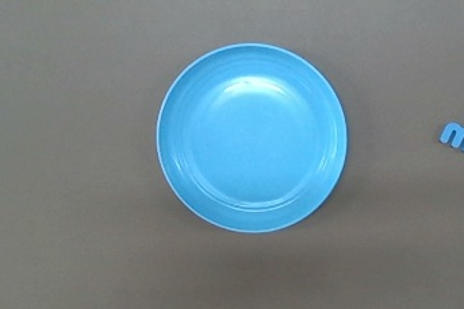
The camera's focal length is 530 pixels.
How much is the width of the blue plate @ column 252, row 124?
Roughly 0.196 meters
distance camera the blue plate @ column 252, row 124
Roughly 0.556 meters
